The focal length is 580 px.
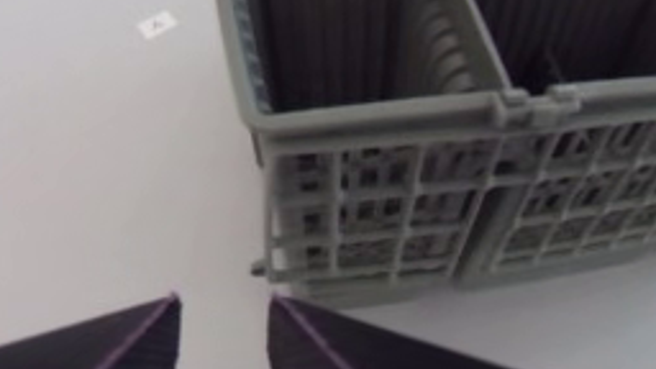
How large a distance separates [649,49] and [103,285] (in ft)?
0.76

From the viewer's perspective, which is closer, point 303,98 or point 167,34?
point 303,98

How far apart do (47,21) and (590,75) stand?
284mm

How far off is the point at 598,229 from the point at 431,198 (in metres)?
0.08

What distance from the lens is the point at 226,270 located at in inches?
8.68

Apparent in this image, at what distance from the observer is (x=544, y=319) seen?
0.21 m

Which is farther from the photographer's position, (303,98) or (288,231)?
(303,98)

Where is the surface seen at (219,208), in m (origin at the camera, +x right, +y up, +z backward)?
(-0.044, -0.010, -0.235)

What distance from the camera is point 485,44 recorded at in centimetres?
13.4

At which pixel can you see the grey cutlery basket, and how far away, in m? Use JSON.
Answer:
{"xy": [554, 183], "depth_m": 0.154}

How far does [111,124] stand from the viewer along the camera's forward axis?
0.845ft

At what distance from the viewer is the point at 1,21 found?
0.985 feet

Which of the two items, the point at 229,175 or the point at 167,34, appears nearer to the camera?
the point at 229,175

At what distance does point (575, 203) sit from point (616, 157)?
0.080ft

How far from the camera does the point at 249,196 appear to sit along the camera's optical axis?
0.24 m

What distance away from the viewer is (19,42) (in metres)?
0.29

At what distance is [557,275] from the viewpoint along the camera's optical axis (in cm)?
21.6

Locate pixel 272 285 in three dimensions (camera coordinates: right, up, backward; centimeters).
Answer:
(-2.0, -3.8, -21.6)
